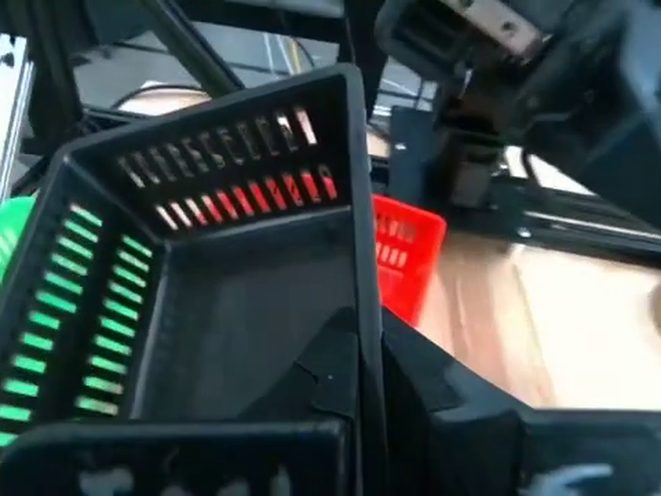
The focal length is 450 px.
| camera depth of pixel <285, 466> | 0.035 metres |
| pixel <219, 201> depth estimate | 0.174 metres |
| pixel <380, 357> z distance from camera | 0.084 metres |
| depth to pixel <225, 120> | 0.148 metres |
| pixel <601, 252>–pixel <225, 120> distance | 0.361 metres |
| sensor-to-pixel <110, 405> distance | 0.152 metres |
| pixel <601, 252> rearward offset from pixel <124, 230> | 0.215 metres |
